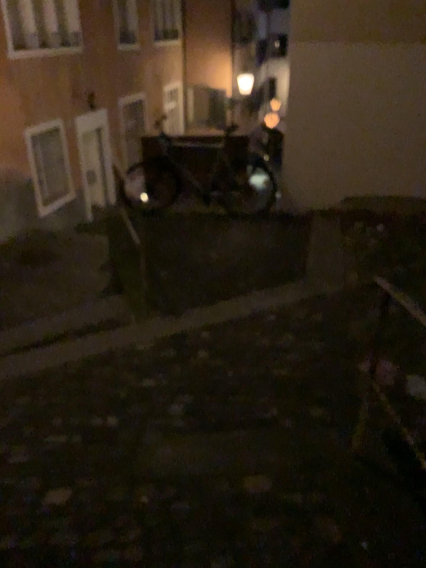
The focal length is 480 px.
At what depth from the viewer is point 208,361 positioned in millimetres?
2938

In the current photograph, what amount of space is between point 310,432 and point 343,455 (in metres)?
0.22

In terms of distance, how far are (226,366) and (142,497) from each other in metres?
1.16

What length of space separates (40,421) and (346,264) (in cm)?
287

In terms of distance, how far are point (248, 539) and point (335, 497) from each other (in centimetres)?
38

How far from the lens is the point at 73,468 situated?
203cm

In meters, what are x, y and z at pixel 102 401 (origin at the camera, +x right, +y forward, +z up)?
(-0.59, 2.56, -0.66)

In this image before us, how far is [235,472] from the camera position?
6.30 feet

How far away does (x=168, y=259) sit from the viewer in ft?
15.4

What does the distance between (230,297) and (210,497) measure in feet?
7.08

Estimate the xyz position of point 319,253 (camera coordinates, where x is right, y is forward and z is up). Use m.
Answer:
(1.01, 4.49, 0.23)

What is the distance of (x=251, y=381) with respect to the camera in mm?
2715

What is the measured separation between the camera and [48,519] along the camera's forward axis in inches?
67.7

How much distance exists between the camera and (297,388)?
2650mm

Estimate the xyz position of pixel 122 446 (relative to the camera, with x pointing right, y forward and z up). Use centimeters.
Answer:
(-41, 216, -76)

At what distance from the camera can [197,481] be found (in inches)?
74.0

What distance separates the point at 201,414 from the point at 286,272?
6.80 ft

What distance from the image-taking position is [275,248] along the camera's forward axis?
15.9 ft
